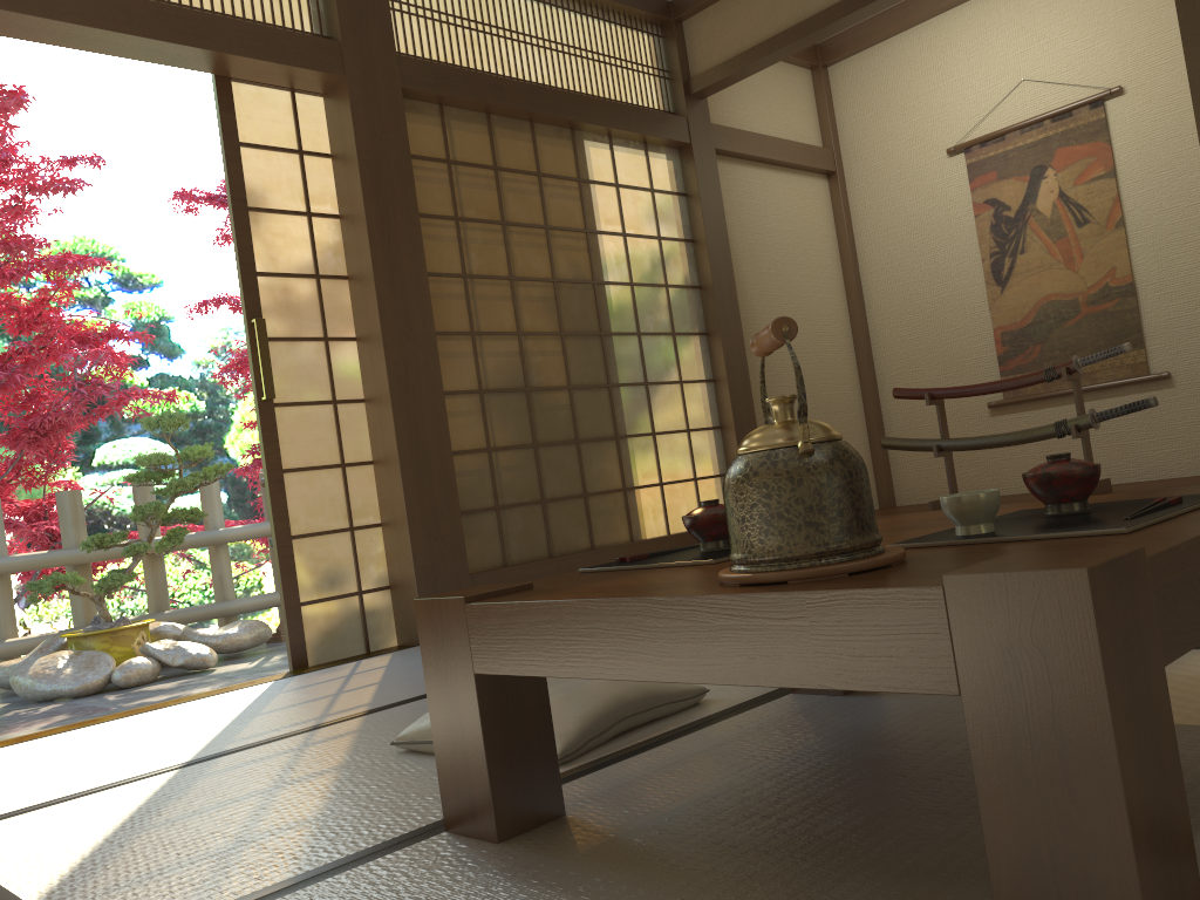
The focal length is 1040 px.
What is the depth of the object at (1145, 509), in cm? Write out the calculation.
Endpoints: (1124, 517), (1171, 500)
Actual span ≈ 6.2 cm
Span in pixels = √((1171 − 1124)² + (517 − 500)²) = 50 px
Distance = focal length × actual span / span in pixels = 1040 × 6.2 / 50 = 129.0 cm
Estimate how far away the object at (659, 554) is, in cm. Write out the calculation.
Endpoints: (618, 559), (699, 551)
Actual span ≈ 14.3 cm
Span in pixels = √((699 − 618)² + (559 − 551)²) = 81 px
Distance = focal length × actual span / span in pixels = 1040 × 14.3 / 81 = 183.6 cm
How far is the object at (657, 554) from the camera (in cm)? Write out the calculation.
Endpoints: (615, 562), (697, 547)
Actual span ≈ 14.7 cm
Span in pixels = √((697 − 615)² + (562 − 547)²) = 83 px
Distance = focal length × actual span / span in pixels = 1040 × 14.7 / 83 = 184.2 cm
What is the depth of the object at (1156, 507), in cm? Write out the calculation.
Endpoints: (1124, 517), (1183, 498)
Actual span ≈ 7.7 cm
Span in pixels = √((1183 − 1124)² + (517 − 498)²) = 62 px
Distance = focal length × actual span / span in pixels = 1040 × 7.7 / 62 = 129.2 cm
